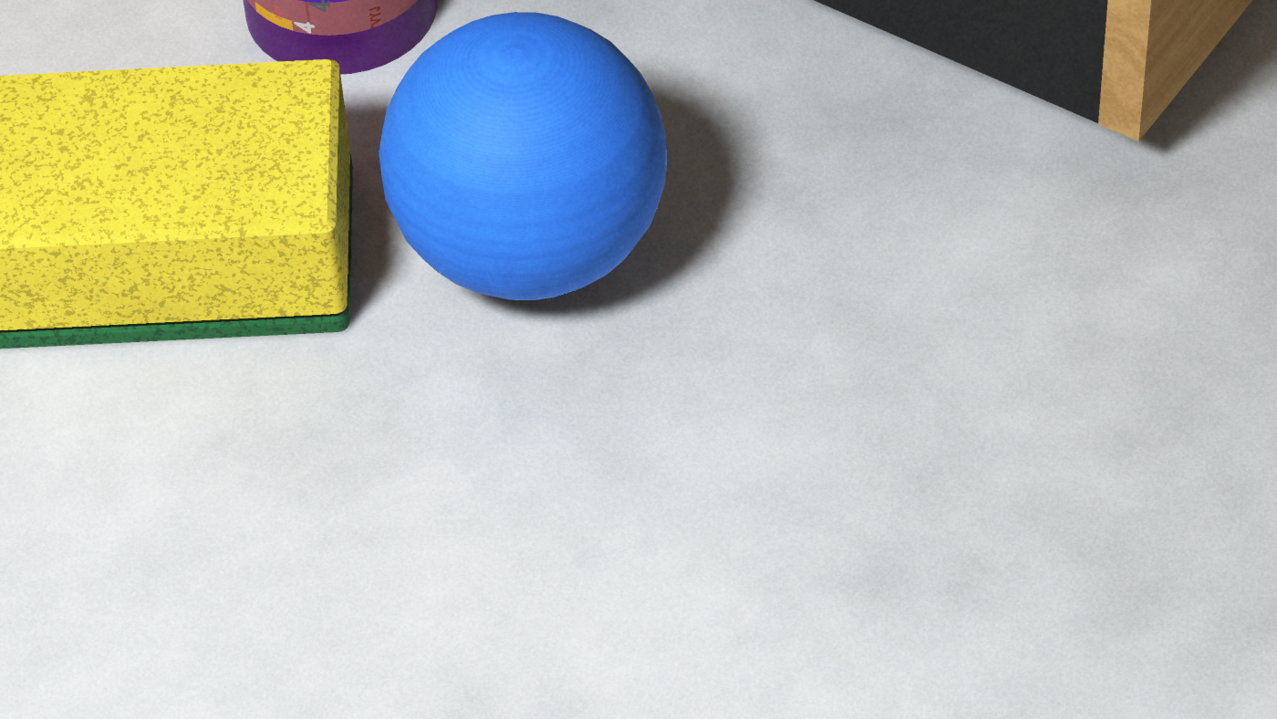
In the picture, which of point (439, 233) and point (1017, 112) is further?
point (1017, 112)

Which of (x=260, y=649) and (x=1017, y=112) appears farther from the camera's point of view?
(x=1017, y=112)

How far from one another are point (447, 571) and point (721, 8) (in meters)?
0.206

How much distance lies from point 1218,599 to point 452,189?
210mm

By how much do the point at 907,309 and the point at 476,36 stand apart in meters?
0.131

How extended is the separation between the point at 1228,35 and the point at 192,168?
0.936ft

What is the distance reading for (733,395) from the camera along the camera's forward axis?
963mm

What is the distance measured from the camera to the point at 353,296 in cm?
99.0

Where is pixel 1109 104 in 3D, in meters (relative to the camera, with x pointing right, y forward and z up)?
(0.122, 0.995, 0.066)

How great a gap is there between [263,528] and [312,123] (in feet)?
0.352

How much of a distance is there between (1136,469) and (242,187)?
0.233 meters

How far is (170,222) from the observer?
954mm

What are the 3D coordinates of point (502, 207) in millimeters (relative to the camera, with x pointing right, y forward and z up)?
(-33, 937, 37)

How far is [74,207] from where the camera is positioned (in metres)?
0.958

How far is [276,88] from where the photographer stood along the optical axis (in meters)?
0.983

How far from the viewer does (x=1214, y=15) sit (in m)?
1.008

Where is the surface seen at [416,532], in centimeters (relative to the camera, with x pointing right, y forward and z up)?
(-5.4, 93.8, -4.2)

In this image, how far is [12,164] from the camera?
969 mm

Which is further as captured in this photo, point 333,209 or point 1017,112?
point 1017,112

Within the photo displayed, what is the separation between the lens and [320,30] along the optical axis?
1.031 m

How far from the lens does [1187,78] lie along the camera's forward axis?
1.011 m
